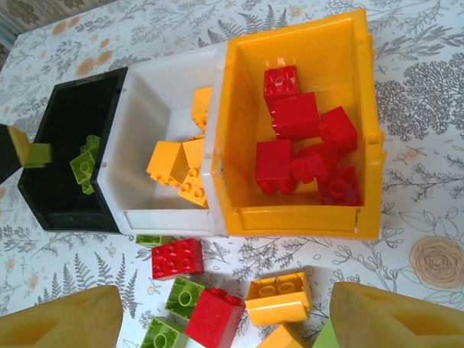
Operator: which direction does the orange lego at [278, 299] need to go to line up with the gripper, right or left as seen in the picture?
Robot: left
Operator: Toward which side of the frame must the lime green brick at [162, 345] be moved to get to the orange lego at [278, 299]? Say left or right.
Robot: right
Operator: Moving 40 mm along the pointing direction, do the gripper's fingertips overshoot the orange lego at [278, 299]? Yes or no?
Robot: No.
